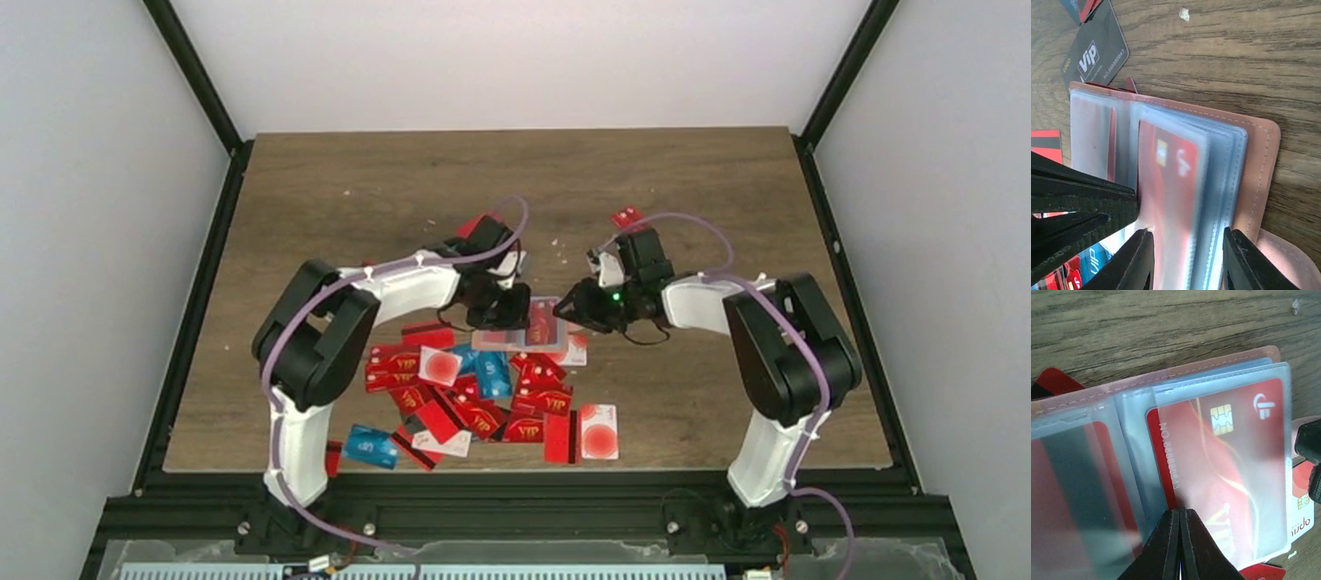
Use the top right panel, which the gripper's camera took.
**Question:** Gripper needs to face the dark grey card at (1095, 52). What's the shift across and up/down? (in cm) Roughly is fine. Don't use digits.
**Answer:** Left: six centimetres, up: five centimetres

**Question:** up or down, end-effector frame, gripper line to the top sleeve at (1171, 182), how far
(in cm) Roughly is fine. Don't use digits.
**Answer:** Up: one centimetre

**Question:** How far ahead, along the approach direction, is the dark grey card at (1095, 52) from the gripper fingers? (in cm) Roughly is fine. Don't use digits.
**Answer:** Twelve centimetres

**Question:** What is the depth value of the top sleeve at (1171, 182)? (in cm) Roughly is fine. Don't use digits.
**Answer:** Eleven centimetres

